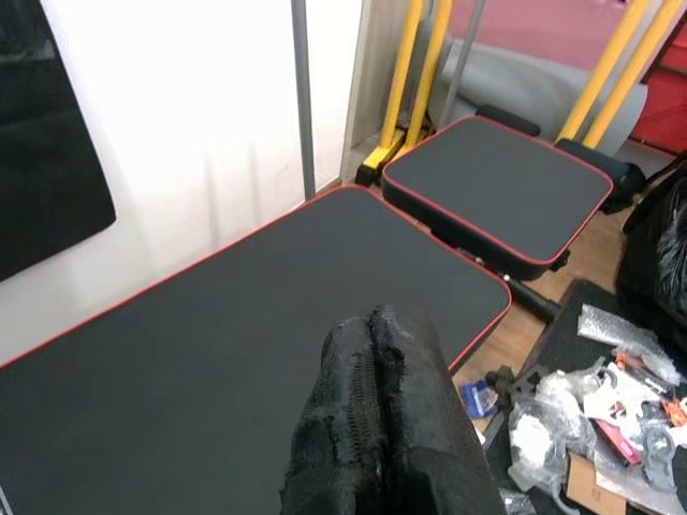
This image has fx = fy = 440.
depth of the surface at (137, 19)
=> I'd estimate 59.7 cm.
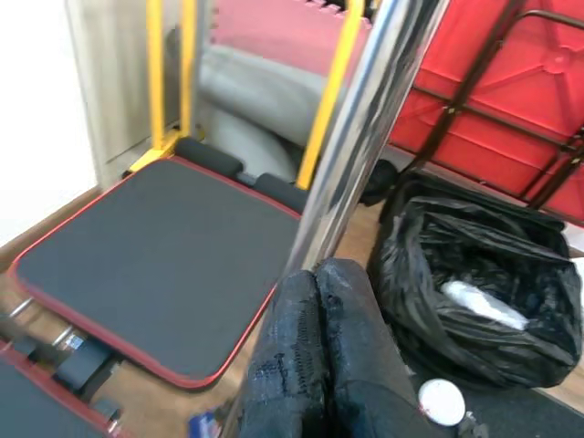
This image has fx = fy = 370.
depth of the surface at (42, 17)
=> I'd estimate 75.1 cm.
